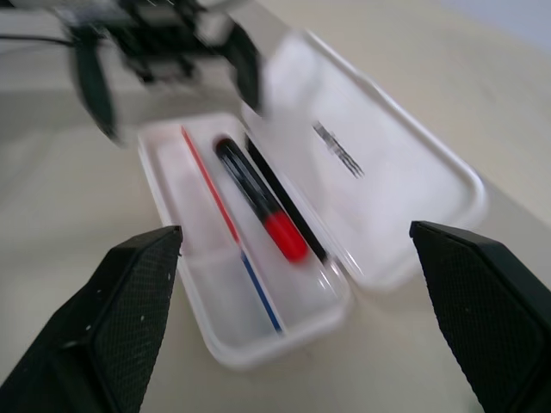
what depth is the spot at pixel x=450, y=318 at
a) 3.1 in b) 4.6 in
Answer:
a)
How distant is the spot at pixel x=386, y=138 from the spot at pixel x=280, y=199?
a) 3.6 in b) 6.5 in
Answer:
a)
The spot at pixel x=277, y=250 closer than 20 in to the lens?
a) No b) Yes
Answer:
b)
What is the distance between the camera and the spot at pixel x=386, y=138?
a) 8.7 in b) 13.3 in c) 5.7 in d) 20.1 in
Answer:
a)
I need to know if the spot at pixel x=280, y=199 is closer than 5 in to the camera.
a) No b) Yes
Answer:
a)
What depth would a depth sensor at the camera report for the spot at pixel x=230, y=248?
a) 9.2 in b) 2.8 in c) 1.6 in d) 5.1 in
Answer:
a)
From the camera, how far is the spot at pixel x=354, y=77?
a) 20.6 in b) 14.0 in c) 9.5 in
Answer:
c)
